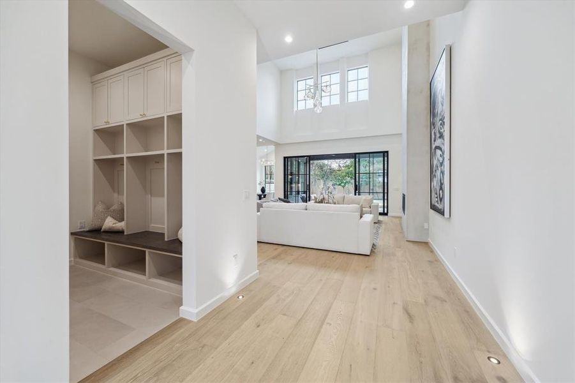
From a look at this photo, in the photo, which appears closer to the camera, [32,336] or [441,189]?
[32,336]

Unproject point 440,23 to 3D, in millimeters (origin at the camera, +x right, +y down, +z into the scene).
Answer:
(2276, -2489, 3434)

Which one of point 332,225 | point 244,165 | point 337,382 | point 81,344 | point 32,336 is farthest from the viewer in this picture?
point 332,225

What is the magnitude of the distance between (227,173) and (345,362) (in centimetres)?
183

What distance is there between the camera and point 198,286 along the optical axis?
1.98 metres

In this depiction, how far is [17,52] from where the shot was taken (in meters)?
1.01

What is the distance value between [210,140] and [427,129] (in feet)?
13.3

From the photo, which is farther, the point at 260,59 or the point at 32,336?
the point at 260,59

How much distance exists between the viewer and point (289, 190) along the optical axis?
10359 mm

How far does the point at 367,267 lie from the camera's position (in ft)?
10.5

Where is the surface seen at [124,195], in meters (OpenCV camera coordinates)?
(-2.08, 0.04, 2.96)

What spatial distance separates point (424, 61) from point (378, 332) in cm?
466

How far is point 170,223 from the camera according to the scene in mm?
2715

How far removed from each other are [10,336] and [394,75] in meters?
10.2

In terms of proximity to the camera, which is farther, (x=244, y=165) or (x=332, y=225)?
(x=332, y=225)

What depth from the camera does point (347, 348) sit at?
5.30 ft

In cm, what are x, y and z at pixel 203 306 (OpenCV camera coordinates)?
(-73, 100, 202)

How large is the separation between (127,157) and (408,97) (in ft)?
15.8

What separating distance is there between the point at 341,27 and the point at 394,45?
733 cm

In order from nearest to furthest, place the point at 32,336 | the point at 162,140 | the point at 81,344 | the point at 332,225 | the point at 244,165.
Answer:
the point at 32,336, the point at 81,344, the point at 244,165, the point at 162,140, the point at 332,225

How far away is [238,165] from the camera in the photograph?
2498 mm

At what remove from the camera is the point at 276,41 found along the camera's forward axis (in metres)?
3.02

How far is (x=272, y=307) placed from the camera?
2.17 meters
